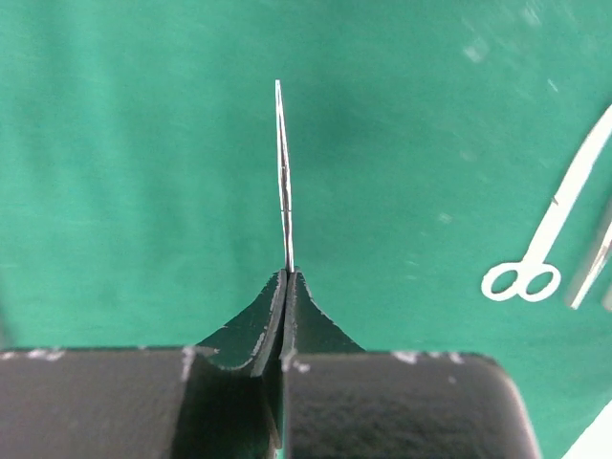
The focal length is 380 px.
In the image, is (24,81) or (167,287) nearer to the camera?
(24,81)

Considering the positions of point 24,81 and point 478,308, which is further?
point 478,308

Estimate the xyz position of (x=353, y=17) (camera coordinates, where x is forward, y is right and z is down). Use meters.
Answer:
(0.159, 0.021, -0.092)

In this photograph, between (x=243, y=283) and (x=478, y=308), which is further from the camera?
(x=478, y=308)

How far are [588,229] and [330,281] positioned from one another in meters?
0.163

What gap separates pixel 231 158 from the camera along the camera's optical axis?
18.5 centimetres

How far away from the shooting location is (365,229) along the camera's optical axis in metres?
0.214

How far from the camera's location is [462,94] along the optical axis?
18.0cm

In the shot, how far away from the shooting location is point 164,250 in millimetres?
208

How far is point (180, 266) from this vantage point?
214 millimetres

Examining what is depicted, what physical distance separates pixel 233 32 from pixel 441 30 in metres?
0.091

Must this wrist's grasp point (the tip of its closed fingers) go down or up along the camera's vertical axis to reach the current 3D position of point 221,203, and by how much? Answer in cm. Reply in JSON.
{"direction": "up", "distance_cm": 3.3}

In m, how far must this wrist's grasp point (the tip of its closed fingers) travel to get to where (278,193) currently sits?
0.062

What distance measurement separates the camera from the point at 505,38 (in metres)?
0.169

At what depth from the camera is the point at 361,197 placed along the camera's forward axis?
0.668 feet

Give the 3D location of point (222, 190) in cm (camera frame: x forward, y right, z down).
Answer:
(19.3, -4.2, -2.2)

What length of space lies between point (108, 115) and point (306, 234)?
0.114 m

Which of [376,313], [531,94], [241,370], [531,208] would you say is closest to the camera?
[241,370]

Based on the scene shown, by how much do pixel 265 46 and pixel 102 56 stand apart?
69mm

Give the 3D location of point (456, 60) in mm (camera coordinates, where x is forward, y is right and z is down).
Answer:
(172, 70, -80)

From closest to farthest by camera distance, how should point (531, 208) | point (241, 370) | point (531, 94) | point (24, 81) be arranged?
1. point (241, 370)
2. point (24, 81)
3. point (531, 94)
4. point (531, 208)

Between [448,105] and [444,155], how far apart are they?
2.5 centimetres

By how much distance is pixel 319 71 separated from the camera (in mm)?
169

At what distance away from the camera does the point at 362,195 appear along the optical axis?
203 millimetres

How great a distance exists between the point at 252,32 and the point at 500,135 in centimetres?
13.3

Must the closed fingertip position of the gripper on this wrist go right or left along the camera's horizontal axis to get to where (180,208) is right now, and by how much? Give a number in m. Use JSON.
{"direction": "left", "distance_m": 0.060}

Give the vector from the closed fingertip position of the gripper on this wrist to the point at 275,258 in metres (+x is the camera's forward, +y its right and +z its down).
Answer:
(0.069, -0.011, -0.003)
